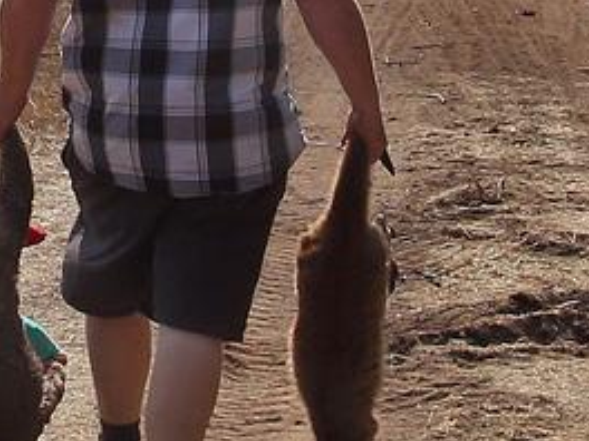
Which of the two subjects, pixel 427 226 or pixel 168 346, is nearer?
pixel 168 346

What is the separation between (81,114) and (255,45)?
445mm

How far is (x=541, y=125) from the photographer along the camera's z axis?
33.4 ft

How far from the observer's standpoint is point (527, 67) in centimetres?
1222

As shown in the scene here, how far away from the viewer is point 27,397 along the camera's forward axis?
4.62m

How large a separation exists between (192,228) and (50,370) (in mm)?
963

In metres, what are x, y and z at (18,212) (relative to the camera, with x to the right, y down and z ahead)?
(-0.66, -0.02, 4.56)

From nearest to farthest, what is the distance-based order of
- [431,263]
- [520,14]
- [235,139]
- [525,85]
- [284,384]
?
[235,139] < [284,384] < [431,263] < [525,85] < [520,14]

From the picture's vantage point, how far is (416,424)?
5.61m

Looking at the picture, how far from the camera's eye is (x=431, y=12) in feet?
48.2

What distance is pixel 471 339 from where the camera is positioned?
633 cm

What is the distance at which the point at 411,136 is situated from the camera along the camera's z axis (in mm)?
9924

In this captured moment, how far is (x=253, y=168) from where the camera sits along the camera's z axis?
4.25m

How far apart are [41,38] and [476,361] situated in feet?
7.53

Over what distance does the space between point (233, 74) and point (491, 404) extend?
72.0 inches

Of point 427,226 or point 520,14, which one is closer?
point 427,226

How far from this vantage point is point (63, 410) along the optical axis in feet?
19.0

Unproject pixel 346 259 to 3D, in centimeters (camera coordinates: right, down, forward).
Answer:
(12, 9, 462)

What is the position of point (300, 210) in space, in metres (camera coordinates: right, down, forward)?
(0.02, -0.04, 8.36)

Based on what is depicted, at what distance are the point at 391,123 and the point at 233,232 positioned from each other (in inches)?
240

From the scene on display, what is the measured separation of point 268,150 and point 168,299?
40cm

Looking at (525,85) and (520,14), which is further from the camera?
(520,14)

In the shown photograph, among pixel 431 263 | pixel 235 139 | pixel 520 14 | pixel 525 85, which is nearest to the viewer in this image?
pixel 235 139
